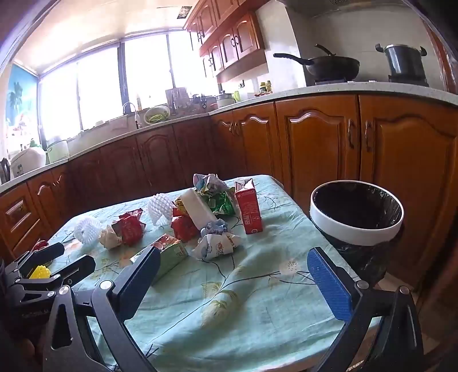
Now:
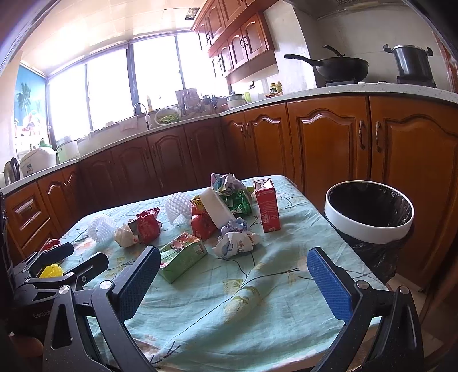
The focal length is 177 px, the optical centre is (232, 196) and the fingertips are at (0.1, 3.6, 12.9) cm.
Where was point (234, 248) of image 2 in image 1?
[213, 250]
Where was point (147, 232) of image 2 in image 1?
[131, 234]
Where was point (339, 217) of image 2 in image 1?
[324, 219]
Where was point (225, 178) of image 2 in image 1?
[207, 179]
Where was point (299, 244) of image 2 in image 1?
[281, 247]
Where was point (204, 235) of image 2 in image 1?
[185, 237]
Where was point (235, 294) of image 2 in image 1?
[213, 298]
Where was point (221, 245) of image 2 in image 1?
[200, 247]
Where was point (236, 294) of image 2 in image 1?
[214, 298]
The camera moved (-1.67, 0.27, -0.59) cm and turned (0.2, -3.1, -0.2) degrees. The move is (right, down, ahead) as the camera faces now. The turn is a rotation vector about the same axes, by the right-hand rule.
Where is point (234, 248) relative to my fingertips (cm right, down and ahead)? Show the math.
Match in image 1: (213, 250)
Lens distortion: small
Corrected for the turn = (213, 250) rotated by (-0.2, 3.1, 0.2) degrees = (222, 250)
Shift in x = 222 - 234 = -12 px
Pixels from centre = 222 - 232 = -10 px
Depth = (focal length · move right - pixels from centre · move ahead) / shift = (177 · (-1.67) - (-10) · (-0.59)) / (-12) = (-295.59 - 5.9) / (-12) = -301.49 / (-12) = 25.1 cm
Right of the camera ≈ 0.2 cm
Down from the camera ≈ 7.7 cm
From the fingertips = (right, down, depth) - fingertips = (0.2, 7.7, 25.1) - (0.1, 3.6, 12.9) = (0.1, 4.1, 12.2) cm
If I closed now, would that point be between the fingertips? no
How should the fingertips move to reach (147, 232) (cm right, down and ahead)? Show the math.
Match in image 1: (131, 234)
Lens distortion: too large to triangulate
Depth ≈ 31.5 cm
Right of the camera ≈ -16.7 cm
Down from the camera ≈ 7.2 cm
From the fingertips = (right, down, depth) - fingertips = (-16.7, 7.2, 31.5) - (0.1, 3.6, 12.9) = (-16.8, 3.6, 18.6) cm
If I closed now, would that point be between the fingertips? no
